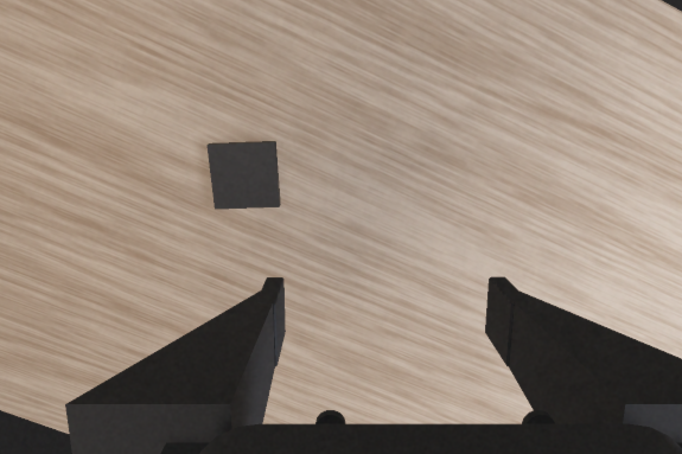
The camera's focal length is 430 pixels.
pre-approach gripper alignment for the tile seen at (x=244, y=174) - 89 mm left, then 14 mm up
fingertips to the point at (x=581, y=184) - 178 mm right, then 5 mm up, then 203 mm forward
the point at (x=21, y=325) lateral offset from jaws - 296 mm left
